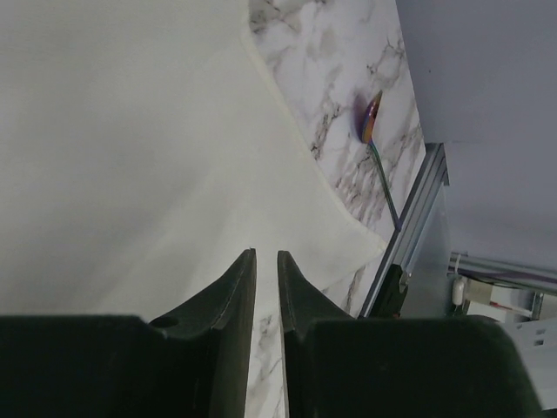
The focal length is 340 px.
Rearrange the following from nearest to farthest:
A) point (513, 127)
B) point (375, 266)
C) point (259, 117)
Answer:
point (259, 117)
point (375, 266)
point (513, 127)

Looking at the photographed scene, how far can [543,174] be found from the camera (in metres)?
0.470

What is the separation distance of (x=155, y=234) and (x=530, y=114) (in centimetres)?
45.9

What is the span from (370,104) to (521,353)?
0.785ft

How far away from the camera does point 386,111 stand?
1.194 feet

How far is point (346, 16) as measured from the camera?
27.8cm

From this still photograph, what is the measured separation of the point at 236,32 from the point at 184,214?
107 mm

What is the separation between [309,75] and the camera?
9.87 inches

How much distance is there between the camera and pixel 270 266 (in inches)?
9.55

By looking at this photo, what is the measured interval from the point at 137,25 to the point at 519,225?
630 mm

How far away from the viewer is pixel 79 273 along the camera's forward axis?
0.143m

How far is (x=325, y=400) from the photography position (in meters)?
0.029

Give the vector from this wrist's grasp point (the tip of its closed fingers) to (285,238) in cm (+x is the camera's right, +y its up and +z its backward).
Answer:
(1.0, 0.0, -10.4)

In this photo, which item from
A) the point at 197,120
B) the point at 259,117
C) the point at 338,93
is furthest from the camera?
the point at 338,93

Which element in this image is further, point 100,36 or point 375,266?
point 375,266

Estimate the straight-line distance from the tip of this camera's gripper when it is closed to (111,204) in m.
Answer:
0.072

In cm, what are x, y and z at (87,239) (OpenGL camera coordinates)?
(-8.2, -1.1, -14.4)

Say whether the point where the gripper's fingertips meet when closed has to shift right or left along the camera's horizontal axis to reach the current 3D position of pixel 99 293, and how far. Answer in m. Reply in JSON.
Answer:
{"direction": "left", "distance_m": 0.075}

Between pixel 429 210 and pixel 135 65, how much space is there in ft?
1.600

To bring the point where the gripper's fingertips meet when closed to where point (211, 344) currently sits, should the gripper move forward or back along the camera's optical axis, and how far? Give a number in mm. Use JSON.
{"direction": "back", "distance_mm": 91}

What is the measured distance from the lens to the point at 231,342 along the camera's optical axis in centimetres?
8.0

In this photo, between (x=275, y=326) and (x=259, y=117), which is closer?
(x=259, y=117)

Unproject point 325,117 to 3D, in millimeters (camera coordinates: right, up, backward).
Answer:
(36, 77, -276)

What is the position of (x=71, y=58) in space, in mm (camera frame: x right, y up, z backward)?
(-81, 59, -130)

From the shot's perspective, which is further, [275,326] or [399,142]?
[399,142]

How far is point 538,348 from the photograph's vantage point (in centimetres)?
25.9

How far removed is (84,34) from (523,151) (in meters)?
0.519
